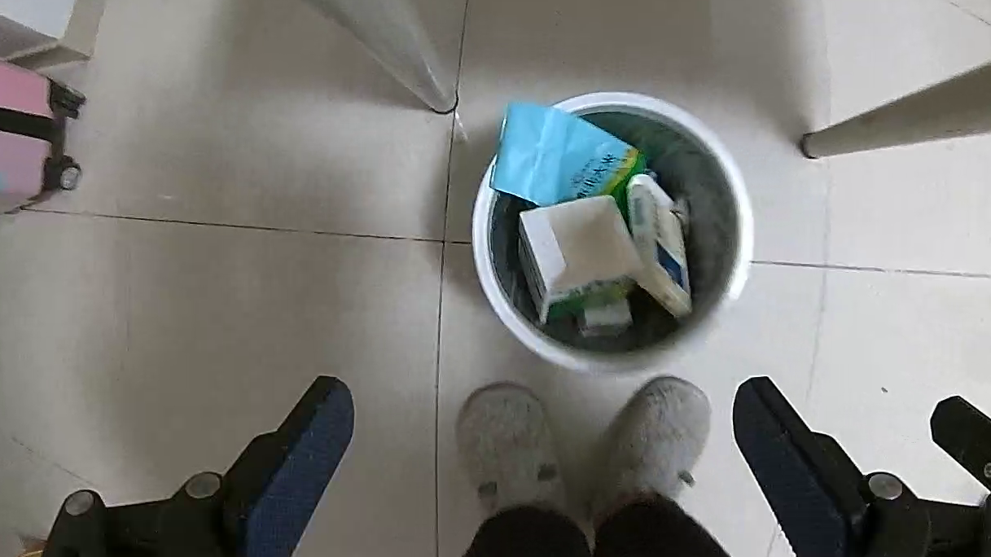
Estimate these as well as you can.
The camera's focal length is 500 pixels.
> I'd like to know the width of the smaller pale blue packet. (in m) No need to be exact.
0.08 m.
